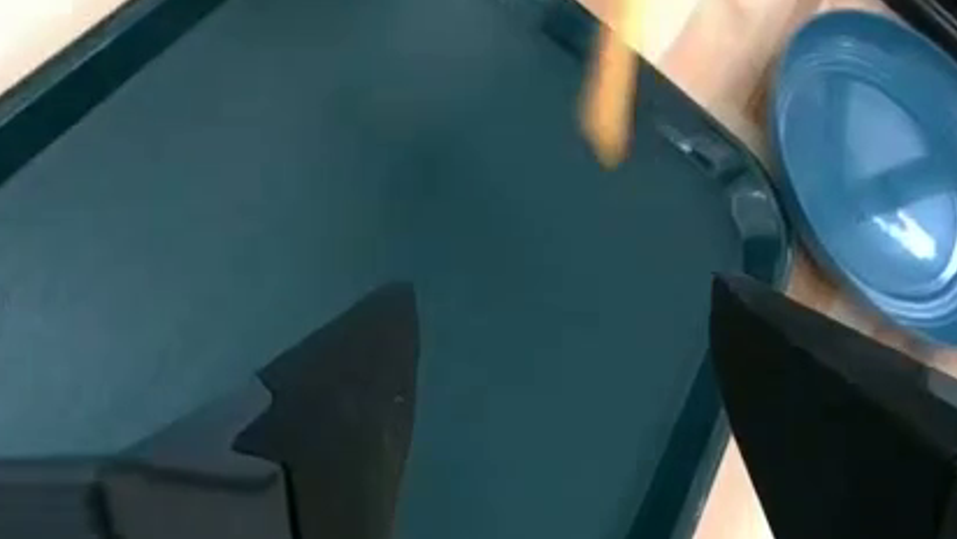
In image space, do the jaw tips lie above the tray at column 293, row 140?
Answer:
No.
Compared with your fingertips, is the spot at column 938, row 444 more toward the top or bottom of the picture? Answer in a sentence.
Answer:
The spot at column 938, row 444 is closer to the bottom edge than the fingertips.
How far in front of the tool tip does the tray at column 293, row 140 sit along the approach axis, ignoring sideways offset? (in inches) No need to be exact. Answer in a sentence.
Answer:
Counting only the direction the gripper points, the tray at column 293, row 140 is ahead of the jaw tips by 10in.
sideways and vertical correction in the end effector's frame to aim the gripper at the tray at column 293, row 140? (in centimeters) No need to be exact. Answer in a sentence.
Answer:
In gripper coordinates, pointing the fingers straight at the tray at column 293, row 140 calls for a shift of 11cm to the left and 5cm down.
